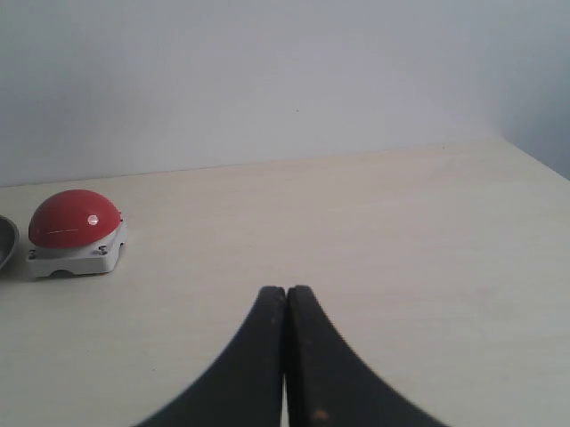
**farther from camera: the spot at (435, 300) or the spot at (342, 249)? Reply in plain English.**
Of the pair the spot at (435, 300) and the spot at (342, 249), the one farther out is the spot at (342, 249).

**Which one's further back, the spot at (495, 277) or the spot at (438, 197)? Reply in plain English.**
For the spot at (495, 277) versus the spot at (438, 197), the deeper object is the spot at (438, 197).

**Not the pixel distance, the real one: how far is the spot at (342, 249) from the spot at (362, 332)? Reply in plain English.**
distance from the spot at (342, 249) to the spot at (362, 332) is roughly 119 mm

